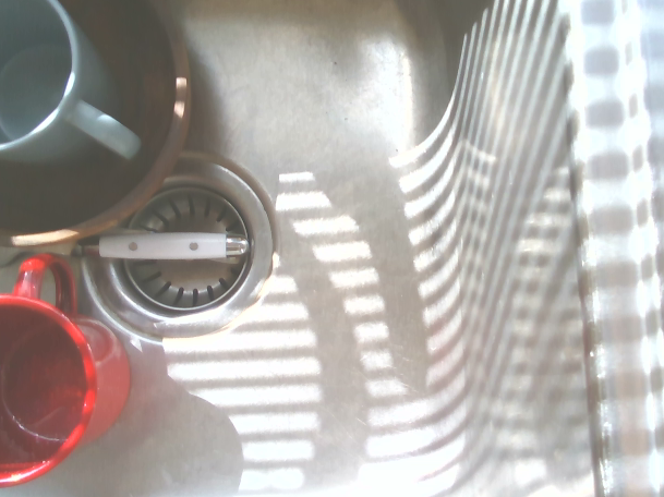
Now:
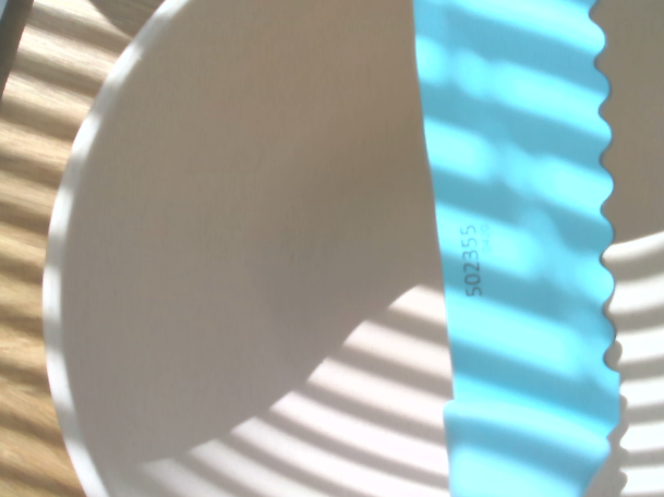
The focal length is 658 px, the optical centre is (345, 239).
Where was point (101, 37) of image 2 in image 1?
out of view
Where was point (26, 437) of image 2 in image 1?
out of view
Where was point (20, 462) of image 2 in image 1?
out of view
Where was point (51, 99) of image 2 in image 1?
out of view
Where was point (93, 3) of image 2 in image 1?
out of view
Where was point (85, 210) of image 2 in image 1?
out of view
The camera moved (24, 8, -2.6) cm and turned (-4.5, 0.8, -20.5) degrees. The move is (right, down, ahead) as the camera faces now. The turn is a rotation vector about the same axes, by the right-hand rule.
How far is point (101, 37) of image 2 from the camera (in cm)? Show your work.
Same point in image 1: out of view, so can't triangulate
Depth by eye ≈ 26.1 cm
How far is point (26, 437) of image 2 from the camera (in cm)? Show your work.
Same point in image 1: out of view, so can't triangulate
Depth by eye ≈ 26.2 cm
